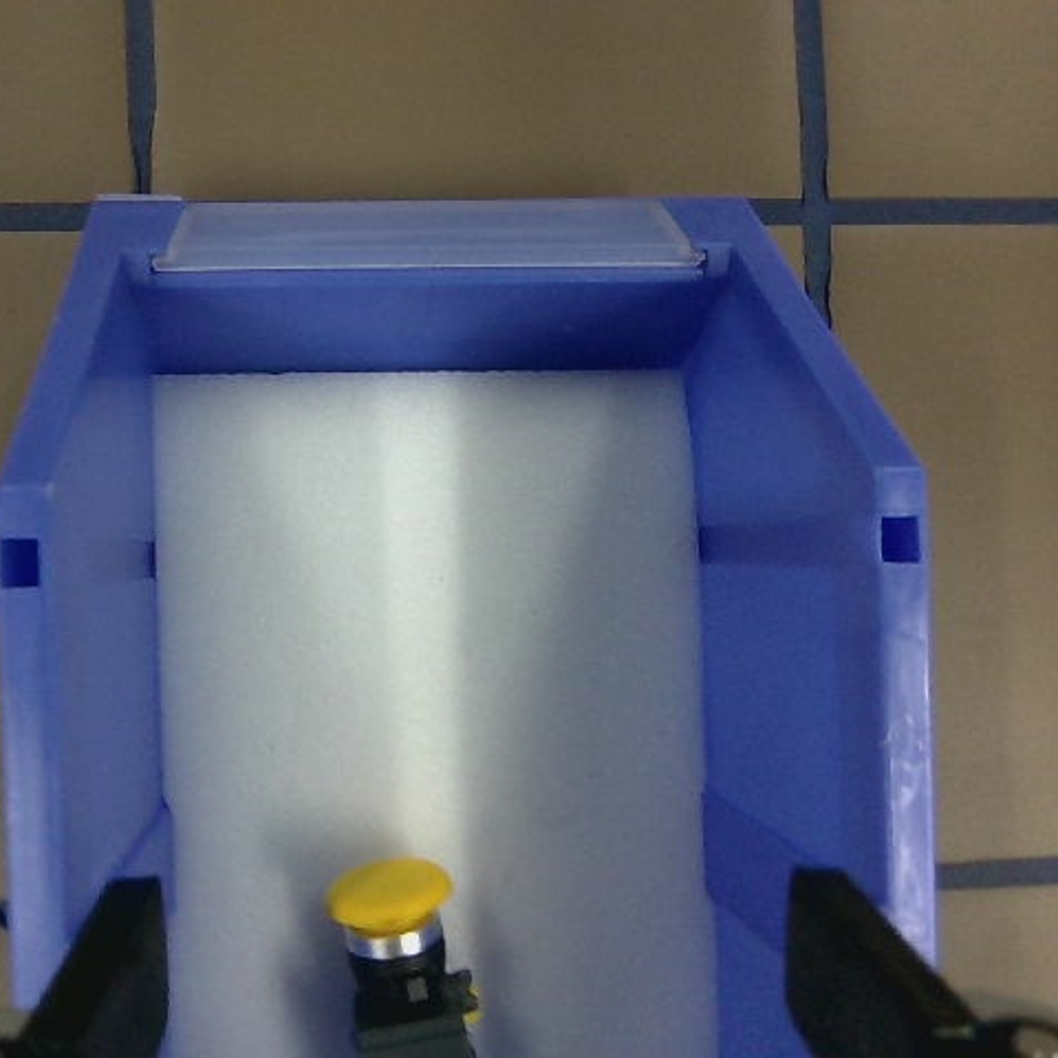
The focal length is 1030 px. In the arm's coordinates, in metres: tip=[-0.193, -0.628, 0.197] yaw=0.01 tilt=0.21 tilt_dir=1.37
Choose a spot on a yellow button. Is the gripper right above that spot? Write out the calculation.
Yellow button: pixel (386, 898)
Spot straight below the gripper: (411, 757)
Offset right in the image ≈ -0.009 m
Offset up in the image ≈ -0.039 m
Image right, in the arm's axes = (cos(yaw), sin(yaw)) = (cos(0.01), sin(0.01)) = (1.000, 0.010)
Image up, in the arm's axes = (-sin(yaw), cos(yaw)) = (-0.010, 1.000)
Move = offset right × image right + offset up × image up = -0.009 × (1.000, 0.010) + (-0.039) × (-0.010, 1.000) = (-0.009, -0.039) m
Goal = tip + move = (-0.193, -0.628) + (-0.009, -0.039) = (-0.202, -0.667) m
Distance to move = √((-0.009)² + (-0.039)²) = 0.040 m
Lined up (within 0.02 m)? 0.040 ≥ 0.02, so no
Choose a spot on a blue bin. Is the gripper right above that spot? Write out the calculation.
Blue bin: pixel (607, 285)
Spot straight below the gripper: (411, 757)
Offset right in the image ≈ 0.057 m
Offset up in the image ≈ 0.139 m
Image right, in the arm's axes = (cos(yaw), sin(yaw)) = (cos(0.01), sin(0.01)) = (1.000, 0.010)
Image up, in the arm's axes = (-sin(yaw), cos(yaw)) = (-0.010, 1.000)
Move = offset right × image right + offset up × image up = 0.057 × (1.000, 0.010) + 0.139 × (-0.010, 1.000) = (0.056, 0.140) m
Goal = tip + move = (-0.193, -0.628) + (0.056, 0.140) = (-0.137, -0.488) m
Distance to move = √(0.056² + 0.140²) = 0.151 m
Lined up (within 0.02 m)? 0.151 ≥ 0.02, so no
